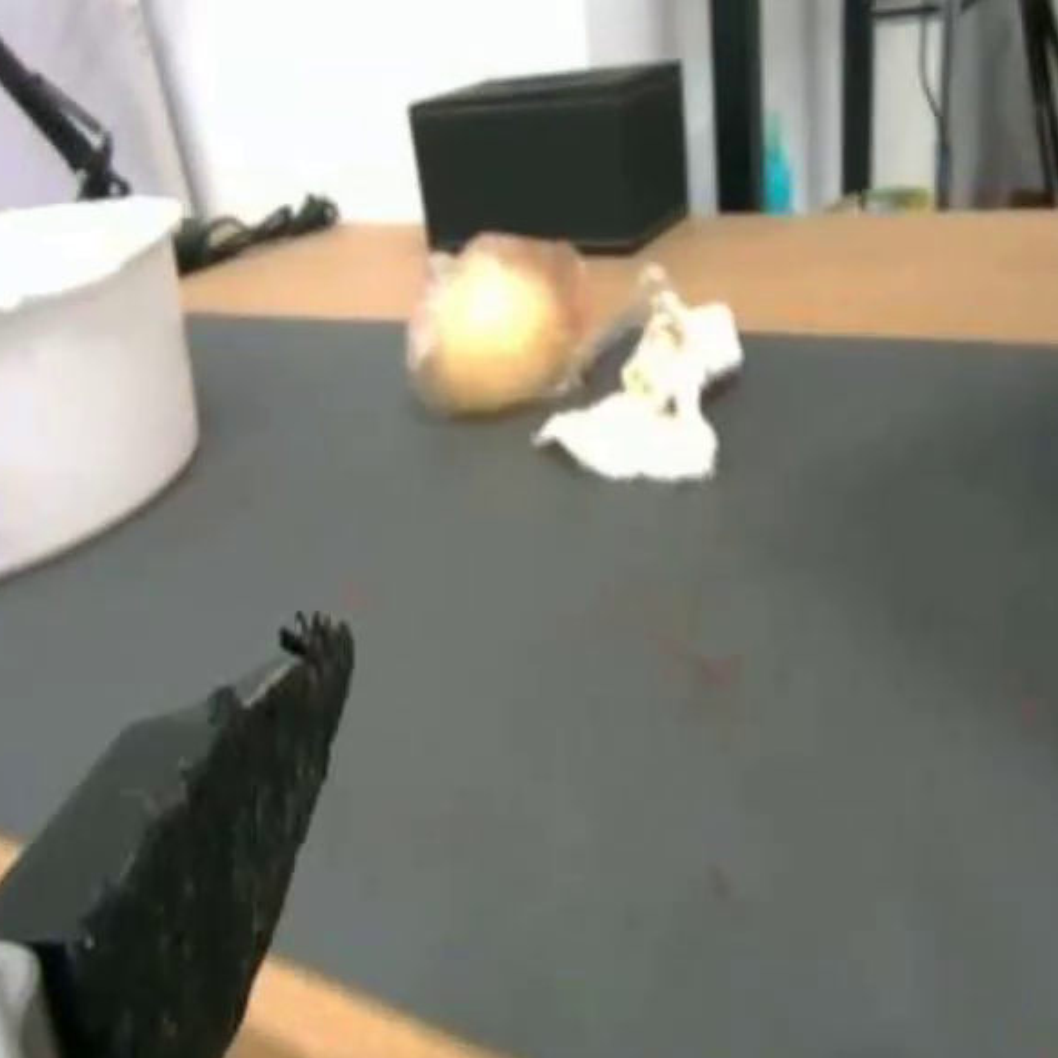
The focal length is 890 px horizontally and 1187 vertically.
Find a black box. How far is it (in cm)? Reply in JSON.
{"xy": [568, 157], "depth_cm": 68.9}
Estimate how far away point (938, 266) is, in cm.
58.7
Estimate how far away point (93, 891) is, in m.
0.072
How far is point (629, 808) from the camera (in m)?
0.245
